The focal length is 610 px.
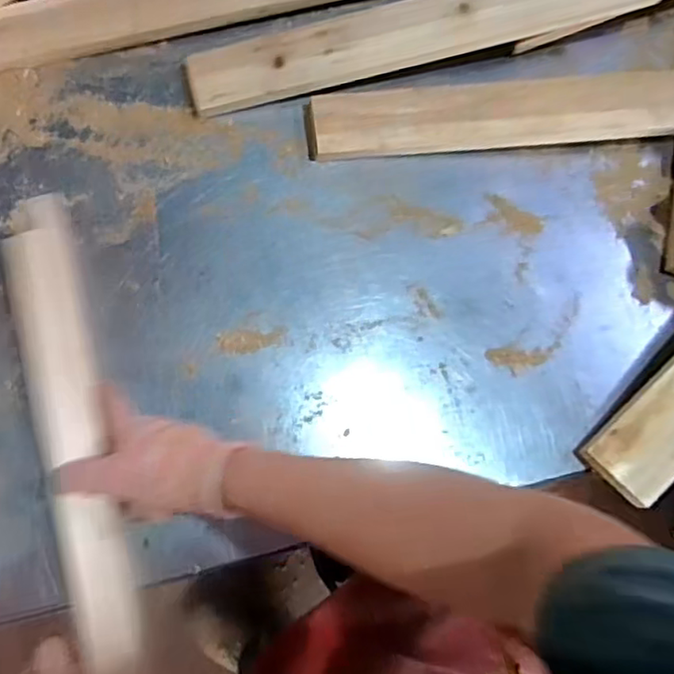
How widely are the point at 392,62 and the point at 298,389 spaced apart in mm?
372

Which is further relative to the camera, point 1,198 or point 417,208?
point 417,208

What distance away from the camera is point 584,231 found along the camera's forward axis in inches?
28.86

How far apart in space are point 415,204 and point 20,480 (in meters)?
0.490

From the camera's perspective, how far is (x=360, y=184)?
66.3 centimetres

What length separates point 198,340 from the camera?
58.7 centimetres

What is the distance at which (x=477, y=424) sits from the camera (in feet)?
2.105

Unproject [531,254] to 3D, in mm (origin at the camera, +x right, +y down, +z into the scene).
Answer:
(200, -90, 704)

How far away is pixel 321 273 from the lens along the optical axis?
0.638 metres

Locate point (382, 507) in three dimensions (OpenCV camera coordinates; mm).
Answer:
(24, 105, 391)

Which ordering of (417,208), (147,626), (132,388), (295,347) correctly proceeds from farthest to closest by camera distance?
1. (147,626)
2. (417,208)
3. (295,347)
4. (132,388)

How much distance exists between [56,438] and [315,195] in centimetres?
36.0

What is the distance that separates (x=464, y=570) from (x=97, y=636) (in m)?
0.292

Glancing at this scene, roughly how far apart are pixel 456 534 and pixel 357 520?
61mm

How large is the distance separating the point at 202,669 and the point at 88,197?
3.297ft

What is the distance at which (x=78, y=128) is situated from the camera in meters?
0.606

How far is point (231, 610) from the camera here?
1230 mm

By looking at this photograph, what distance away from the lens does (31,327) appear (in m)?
0.494

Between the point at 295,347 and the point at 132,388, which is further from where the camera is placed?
the point at 295,347

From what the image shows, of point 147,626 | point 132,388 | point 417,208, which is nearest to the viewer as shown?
point 132,388

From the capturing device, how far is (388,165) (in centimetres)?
67.2

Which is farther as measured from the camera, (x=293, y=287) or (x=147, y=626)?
(x=147, y=626)

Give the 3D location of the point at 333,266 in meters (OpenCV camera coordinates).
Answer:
(-0.009, -0.074, 0.643)
